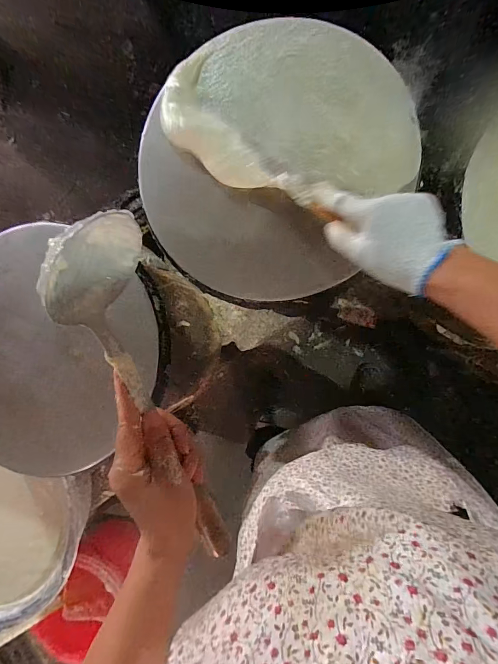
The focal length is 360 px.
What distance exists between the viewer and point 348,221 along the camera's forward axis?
0.399 metres

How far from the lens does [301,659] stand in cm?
19.2

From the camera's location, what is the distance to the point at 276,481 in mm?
480

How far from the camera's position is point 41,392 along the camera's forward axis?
0.592m

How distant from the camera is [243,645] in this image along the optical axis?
21.0 centimetres

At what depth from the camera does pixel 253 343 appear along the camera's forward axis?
40.51 inches

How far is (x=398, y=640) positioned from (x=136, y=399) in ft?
0.794

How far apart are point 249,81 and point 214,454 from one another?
121.1 centimetres

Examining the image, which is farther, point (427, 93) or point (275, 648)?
point (427, 93)

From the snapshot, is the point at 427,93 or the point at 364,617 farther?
the point at 427,93

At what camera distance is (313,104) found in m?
0.480

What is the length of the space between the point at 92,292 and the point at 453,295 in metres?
0.326

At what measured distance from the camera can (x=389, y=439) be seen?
64.9cm

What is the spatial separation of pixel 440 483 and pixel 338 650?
1.104ft

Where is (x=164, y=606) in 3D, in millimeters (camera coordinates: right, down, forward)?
(-71, 232, 305)

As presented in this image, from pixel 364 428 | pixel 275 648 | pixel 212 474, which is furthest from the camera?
pixel 212 474

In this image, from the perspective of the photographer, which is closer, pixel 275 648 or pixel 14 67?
pixel 275 648

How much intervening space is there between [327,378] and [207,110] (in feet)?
3.585

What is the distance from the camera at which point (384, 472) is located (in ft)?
1.568

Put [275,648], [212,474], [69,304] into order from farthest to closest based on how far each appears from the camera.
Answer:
[212,474] → [69,304] → [275,648]

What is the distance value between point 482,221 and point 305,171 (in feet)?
0.788

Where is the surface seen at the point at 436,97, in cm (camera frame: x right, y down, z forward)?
(40.4, -50.4, 77.8)

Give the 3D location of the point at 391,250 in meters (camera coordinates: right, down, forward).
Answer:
(0.146, -0.083, 0.368)
